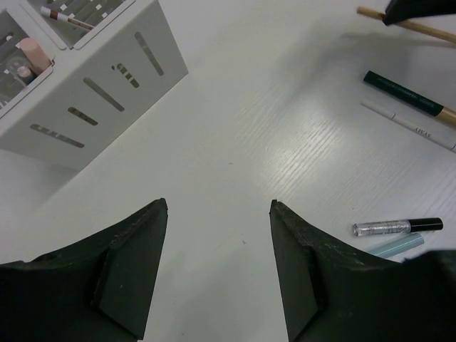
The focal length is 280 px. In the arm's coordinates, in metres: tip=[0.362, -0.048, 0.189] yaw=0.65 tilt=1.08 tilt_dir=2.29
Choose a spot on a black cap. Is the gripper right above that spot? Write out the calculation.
Black cap: pixel (420, 224)
Spot straight below the gripper: (245, 218)
Error right in the image ≈ 0.188 m
Error up in the image ≈ -0.010 m
Image right, in the arm's axes = (cos(yaw), sin(yaw)) = (cos(0.65), sin(0.65)) = (0.796, 0.605)
Image up, in the arm's axes = (-sin(yaw), cos(yaw)) = (-0.605, 0.796)
Move = error right × image right + error up × image up = 0.188 × (0.796, 0.605) + (-0.010) × (-0.605, 0.796) = (0.156, 0.106) m
New position = tip + move = (0.362, -0.048) + (0.156, 0.106) = (0.518, 0.058) m
Length of the move = √(0.156² + 0.106²) = 0.189 m
Lined up (within 0.02 m)? 0.189 ≥ 0.02, so no
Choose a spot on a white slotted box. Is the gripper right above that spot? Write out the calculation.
White slotted box: pixel (100, 85)
Spot straight below the gripper: (245, 218)
Error right in the image ≈ -0.128 m
Error up in the image ≈ 0.125 m
Image right, in the arm's axes = (cos(yaw), sin(yaw)) = (cos(0.65), sin(0.65)) = (0.796, 0.605)
Image up, in the arm's axes = (-sin(yaw), cos(yaw)) = (-0.605, 0.796)
Move = error right × image right + error up × image up = -0.128 × (0.796, 0.605) + 0.125 × (-0.605, 0.796) = (-0.178, 0.022) m
New position = tip + move = (0.362, -0.048) + (-0.178, 0.022) = (0.184, -0.026) m
Length of the move = √((-0.178)² + 0.022²) = 0.179 m
Lined up (within 0.02 m)? 0.179 ≥ 0.02, so no
